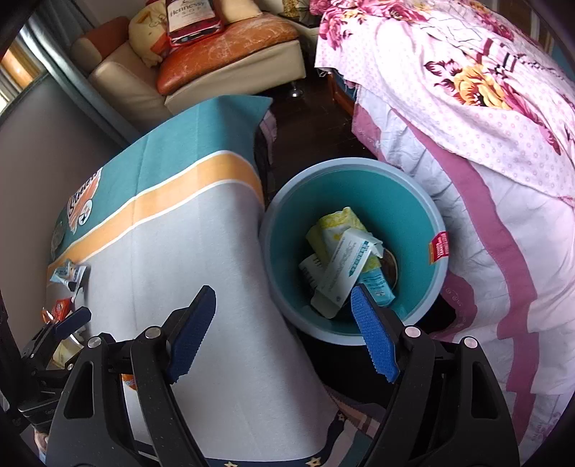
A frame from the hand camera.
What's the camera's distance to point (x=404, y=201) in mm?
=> 274 millimetres.
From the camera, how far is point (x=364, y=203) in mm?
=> 338 millimetres.
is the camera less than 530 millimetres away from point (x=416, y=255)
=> Yep.
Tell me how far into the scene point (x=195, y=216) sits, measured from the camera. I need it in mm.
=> 237 millimetres.
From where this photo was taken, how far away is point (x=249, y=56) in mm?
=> 672 millimetres.
